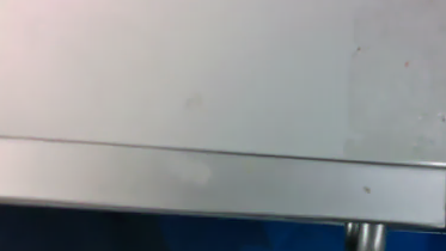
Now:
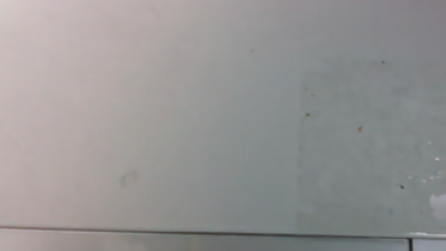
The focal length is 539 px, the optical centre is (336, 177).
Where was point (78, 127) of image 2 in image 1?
[144, 52]
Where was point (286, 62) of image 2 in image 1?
out of view
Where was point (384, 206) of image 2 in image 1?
[425, 137]
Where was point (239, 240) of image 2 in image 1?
[291, 163]
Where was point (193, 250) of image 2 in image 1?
[249, 170]
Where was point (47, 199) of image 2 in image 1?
[115, 117]
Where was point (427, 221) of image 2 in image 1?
out of view
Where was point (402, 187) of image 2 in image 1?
[443, 120]
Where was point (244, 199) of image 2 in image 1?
[297, 125]
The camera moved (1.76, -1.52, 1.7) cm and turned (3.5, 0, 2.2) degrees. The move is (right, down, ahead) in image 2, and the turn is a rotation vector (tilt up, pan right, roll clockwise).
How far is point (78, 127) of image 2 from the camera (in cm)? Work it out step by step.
Match in image 1: (144, 52)
Lens distortion: small
Corrected for the turn = (144, 52) rotated by (-3.5, 0, -2.2) degrees = (142, 94)
Shift in x = 142 - 78 = 64 px
Pixels from centre = 142 - 336 = -194 px
Depth = (focal length * move right - pixels from centre * move ahead) / shift = (539 * 1.76 - (-194) * 1.7) / 64 = (948.64 - (-329.8)) / 64 = 1278.44 / 64 = 20.0 cm
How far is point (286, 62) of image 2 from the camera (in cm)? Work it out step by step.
Match in image 1: out of view, so can't triangulate
Depth ≈ 20.8 cm
